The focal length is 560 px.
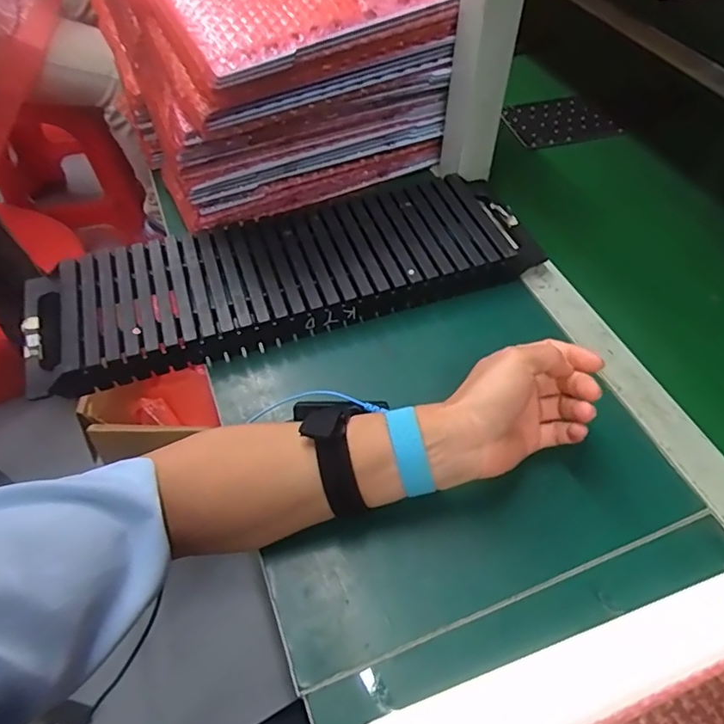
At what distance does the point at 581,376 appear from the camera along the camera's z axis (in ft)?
1.244

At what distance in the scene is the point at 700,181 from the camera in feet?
2.630

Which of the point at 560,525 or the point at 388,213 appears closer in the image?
the point at 560,525

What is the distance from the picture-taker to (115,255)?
20.03 inches

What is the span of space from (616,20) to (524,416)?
78.0 centimetres

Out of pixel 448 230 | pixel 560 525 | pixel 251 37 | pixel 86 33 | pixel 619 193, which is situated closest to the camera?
pixel 560 525

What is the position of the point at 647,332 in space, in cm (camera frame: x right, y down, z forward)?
(46.0, -4.8, 89.8)

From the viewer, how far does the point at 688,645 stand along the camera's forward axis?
13.59 inches

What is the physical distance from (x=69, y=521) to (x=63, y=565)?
0.091 ft

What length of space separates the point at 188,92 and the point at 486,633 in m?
0.466

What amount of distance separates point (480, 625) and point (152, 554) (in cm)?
20.2

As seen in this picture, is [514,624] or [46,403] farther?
[46,403]

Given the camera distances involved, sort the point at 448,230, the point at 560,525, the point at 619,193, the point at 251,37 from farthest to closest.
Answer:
the point at 619,193, the point at 448,230, the point at 251,37, the point at 560,525

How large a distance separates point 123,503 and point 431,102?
0.482 m

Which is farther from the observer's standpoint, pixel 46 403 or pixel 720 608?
pixel 46 403

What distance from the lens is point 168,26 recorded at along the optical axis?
46.7 centimetres

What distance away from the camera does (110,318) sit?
0.493 m

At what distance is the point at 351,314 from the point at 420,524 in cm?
19.4

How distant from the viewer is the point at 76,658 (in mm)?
267

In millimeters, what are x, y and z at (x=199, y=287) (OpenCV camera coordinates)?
(-144, -66, 493)

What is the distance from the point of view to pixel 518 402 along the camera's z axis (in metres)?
0.350

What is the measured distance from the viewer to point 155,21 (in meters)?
0.478

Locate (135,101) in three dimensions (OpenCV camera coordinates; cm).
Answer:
(-24.4, -28.1, 59.9)
